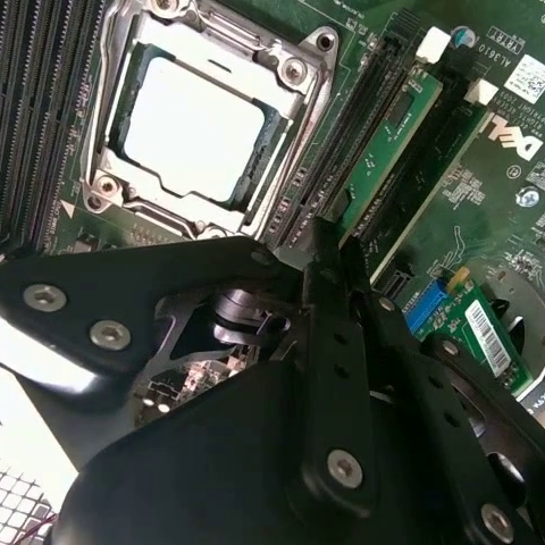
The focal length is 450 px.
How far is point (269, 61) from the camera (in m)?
0.149
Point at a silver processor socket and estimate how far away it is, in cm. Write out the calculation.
Pixel: (210, 107)
Edges: (95, 101), (308, 139)
Size in pixels = sqrt((308 - 95)^2 + (139 - 101)^2) = 216 px
True size: about 7.8 cm
Depth = focal length * true size / size in pixels = 450 * 7.8 / 216 = 16.2 cm
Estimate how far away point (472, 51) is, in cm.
14.7
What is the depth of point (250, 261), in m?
0.116
